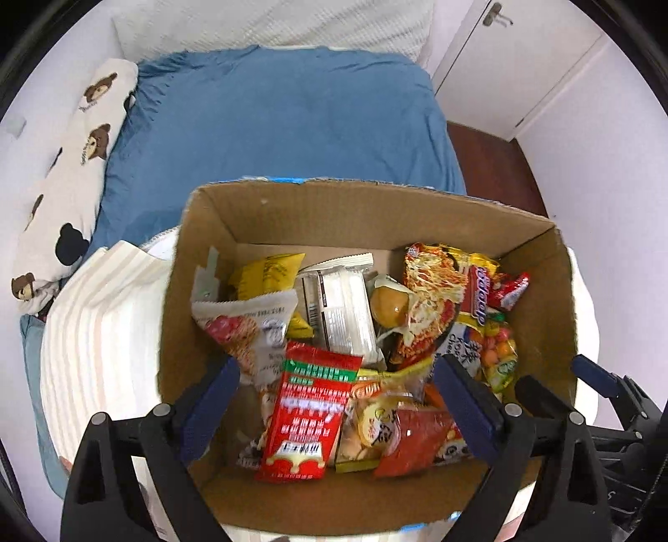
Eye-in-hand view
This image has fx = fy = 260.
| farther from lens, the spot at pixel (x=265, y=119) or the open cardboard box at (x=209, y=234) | The spot at pixel (x=265, y=119) |
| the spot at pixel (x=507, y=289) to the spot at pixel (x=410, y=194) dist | 141 millimetres |
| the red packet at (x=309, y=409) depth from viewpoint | 172 millimetres |
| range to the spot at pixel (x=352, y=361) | 186 millimetres |
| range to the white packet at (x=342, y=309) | 216 millimetres |
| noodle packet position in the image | (x=430, y=300) |
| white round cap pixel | No white round cap in this image |
